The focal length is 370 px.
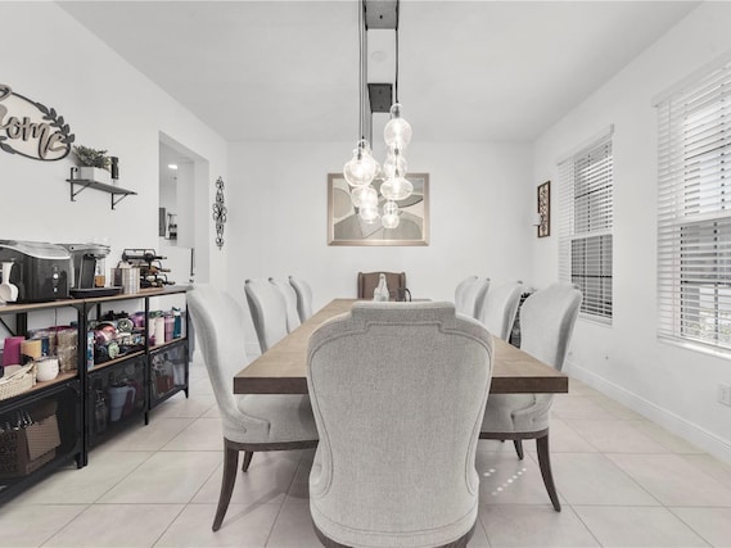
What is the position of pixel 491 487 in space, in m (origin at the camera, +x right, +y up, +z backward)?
(0.63, -1.05, -1.80)

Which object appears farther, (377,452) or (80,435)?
(80,435)

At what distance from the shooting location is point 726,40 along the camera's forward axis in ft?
6.54

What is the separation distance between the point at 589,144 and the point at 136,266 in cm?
395

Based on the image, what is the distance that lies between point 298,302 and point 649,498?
2.61 m

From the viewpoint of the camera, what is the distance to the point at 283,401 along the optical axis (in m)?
1.61

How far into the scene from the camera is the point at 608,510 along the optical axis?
1595 millimetres

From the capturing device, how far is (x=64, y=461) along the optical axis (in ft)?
6.51

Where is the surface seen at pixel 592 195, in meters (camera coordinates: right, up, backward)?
(2.16, 0.74, -3.40)

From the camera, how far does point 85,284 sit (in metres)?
2.26

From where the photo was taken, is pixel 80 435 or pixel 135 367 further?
pixel 135 367

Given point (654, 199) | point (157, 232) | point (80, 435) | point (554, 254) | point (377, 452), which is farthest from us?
point (554, 254)

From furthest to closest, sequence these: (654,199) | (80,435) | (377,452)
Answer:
(654,199), (80,435), (377,452)

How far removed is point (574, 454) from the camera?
6.85 feet

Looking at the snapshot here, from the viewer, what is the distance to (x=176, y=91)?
3429 millimetres

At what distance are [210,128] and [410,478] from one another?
4.49 metres

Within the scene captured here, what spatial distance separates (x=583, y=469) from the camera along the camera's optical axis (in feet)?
6.34

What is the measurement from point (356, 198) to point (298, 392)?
5.87 ft

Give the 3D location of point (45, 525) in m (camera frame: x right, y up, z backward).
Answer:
(-1.35, -1.06, -1.63)

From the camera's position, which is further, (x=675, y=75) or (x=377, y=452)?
(x=675, y=75)

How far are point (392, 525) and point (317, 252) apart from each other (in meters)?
4.01

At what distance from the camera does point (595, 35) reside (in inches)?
96.5

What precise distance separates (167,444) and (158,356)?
2.43 feet
